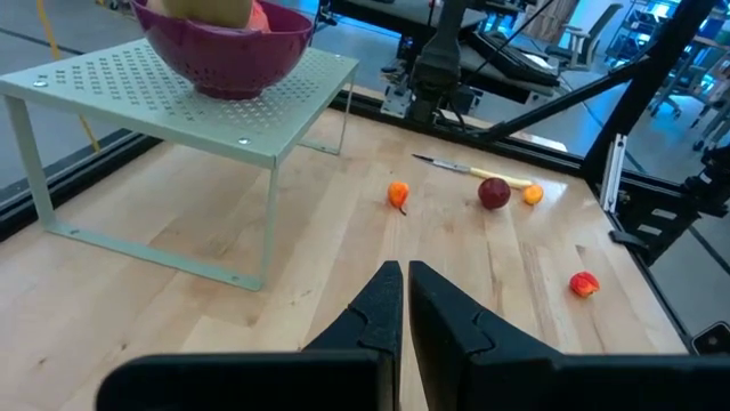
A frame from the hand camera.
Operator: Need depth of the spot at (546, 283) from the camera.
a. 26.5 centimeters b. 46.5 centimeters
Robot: b
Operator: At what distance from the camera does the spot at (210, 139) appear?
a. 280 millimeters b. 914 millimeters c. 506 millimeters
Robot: a
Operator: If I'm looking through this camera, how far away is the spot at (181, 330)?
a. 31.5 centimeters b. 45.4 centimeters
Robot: a
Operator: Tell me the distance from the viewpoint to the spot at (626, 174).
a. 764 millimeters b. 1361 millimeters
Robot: a
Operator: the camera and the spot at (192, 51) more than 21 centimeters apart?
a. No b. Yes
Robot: b
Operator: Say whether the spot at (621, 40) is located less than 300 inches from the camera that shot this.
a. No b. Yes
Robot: b
